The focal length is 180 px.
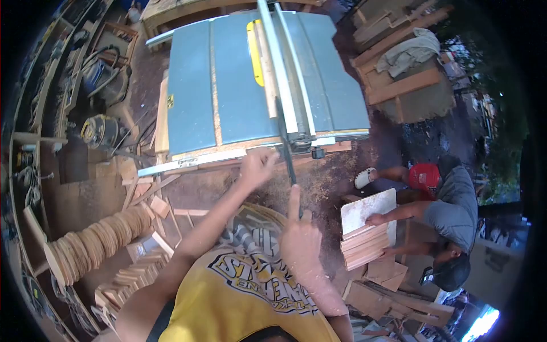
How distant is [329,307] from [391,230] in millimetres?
1083

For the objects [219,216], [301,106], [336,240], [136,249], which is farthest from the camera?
[336,240]

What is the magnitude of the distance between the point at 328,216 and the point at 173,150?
4.383 feet

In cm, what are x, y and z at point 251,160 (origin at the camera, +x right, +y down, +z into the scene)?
(-3.5, -4.4, 41.6)

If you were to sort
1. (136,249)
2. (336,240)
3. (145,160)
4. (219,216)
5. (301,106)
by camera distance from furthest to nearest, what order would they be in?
(336,240)
(145,160)
(136,249)
(301,106)
(219,216)

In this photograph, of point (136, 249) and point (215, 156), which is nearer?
point (215, 156)

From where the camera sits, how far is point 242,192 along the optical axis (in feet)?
1.370

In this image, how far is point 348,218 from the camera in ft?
3.338

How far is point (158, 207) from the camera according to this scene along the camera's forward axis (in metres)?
1.274

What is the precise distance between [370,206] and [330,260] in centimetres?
81.5

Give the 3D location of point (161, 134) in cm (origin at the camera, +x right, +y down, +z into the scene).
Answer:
(-50.8, -21.9, 72.3)

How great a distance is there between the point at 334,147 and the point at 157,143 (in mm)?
877

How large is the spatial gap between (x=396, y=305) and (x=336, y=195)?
1.286 m

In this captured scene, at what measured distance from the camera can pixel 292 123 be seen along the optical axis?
425 mm

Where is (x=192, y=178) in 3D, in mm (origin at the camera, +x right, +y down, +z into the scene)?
(-590, -9, 1326)

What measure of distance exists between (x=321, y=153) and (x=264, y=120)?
8.54 inches

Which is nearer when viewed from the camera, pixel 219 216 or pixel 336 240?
pixel 219 216

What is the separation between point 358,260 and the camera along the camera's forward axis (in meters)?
0.973

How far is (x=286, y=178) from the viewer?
4.546 ft

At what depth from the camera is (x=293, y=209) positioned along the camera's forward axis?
1.014 feet

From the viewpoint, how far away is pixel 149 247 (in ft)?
3.781

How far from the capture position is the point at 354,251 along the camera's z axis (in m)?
0.974

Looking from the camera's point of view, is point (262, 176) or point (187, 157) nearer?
point (262, 176)
